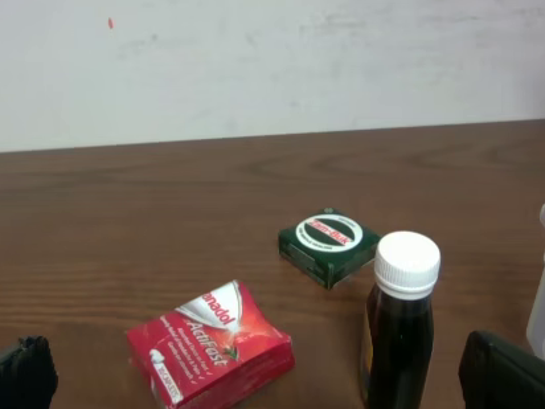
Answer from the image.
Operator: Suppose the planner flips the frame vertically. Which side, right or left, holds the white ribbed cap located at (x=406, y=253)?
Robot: right
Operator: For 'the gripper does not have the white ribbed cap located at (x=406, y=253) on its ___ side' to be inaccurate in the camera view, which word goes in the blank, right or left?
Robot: right
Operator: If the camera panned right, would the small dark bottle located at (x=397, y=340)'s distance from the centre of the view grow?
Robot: no
